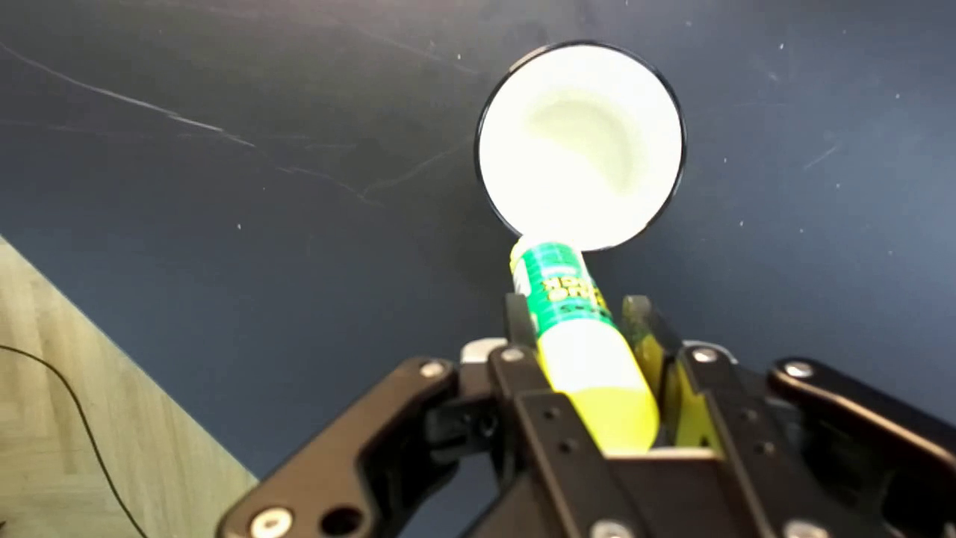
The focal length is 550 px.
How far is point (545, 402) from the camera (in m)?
0.101
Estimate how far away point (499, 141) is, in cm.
25.5
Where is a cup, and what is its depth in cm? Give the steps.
Location: (579, 137)
Opposite edges: (480, 119), (682, 169)
Apparent span = sqrt((682 - 480)^2 + (169 - 119)^2) = 208 px
Actual span ≈ 9.4 cm
Distance from the camera = focal length * actual span / apparent span = 550 * 9.4 / 208 = 24.9 cm
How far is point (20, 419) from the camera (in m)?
1.318
